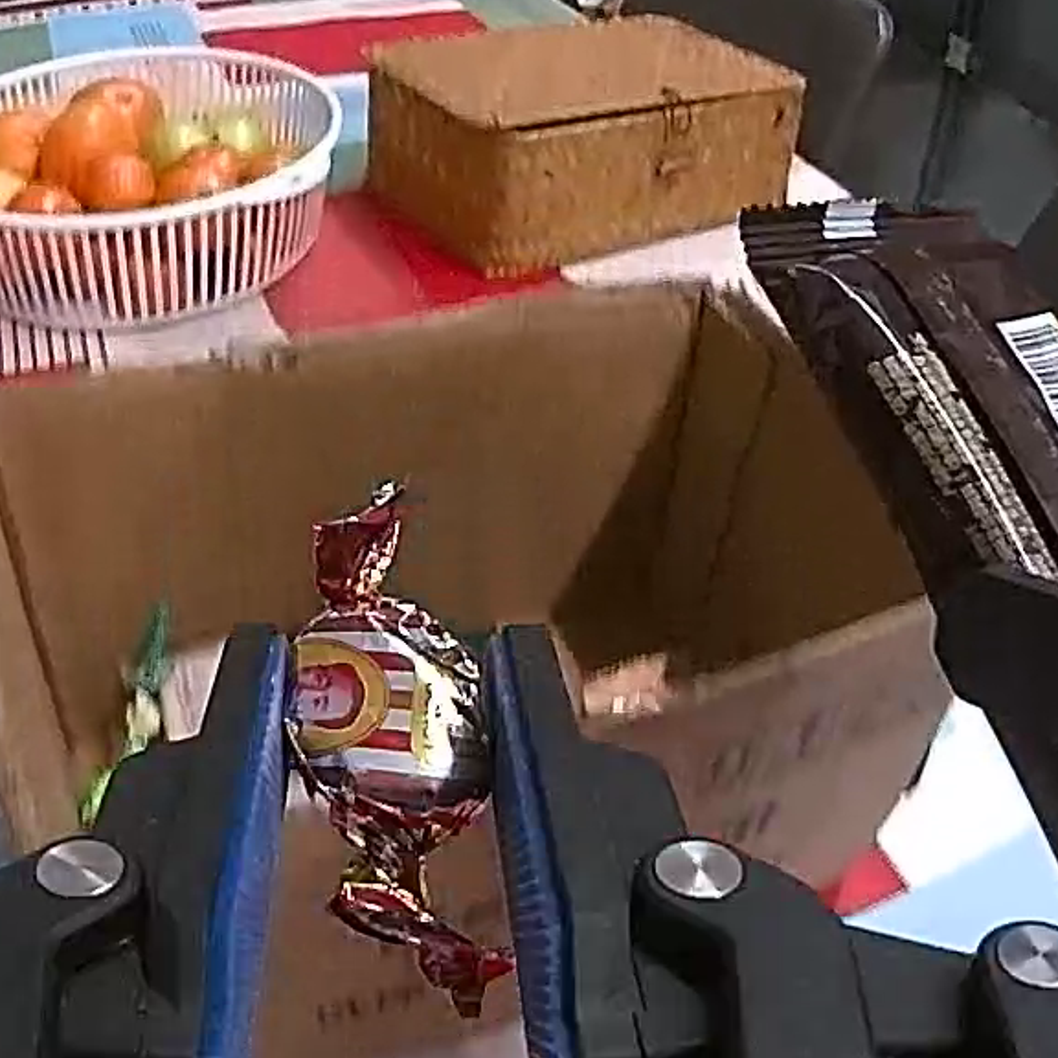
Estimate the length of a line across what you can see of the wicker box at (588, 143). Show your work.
Actual span ≈ 27.9 cm
Endpoints: (370, 165), (798, 122)
Span in pixels = √((798 − 370)² + (165 − 122)²) = 430 px
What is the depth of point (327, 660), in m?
0.118
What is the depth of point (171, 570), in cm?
33.3
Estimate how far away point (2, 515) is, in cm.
29.9
